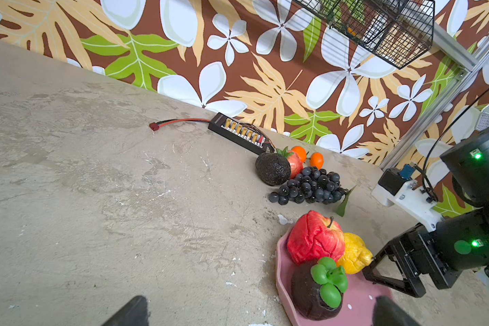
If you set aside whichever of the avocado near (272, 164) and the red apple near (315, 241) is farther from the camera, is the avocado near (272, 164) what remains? no
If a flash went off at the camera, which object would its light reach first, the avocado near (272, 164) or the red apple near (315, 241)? the red apple
